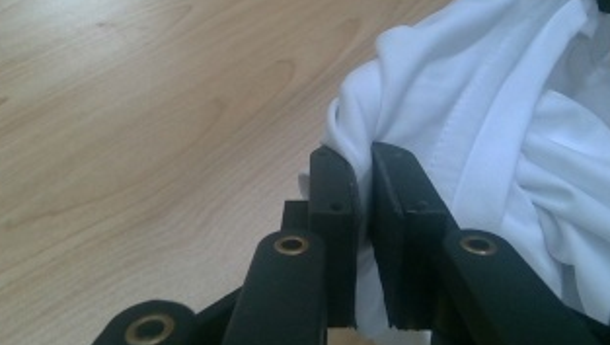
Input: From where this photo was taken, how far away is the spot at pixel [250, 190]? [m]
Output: 0.179
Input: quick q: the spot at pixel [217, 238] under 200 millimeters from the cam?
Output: yep
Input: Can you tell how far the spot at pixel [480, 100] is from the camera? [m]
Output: 0.106
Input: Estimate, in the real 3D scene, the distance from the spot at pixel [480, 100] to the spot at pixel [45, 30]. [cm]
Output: 21.0
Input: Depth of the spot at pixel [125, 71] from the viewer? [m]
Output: 0.203
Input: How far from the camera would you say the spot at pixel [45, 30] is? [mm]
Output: 211
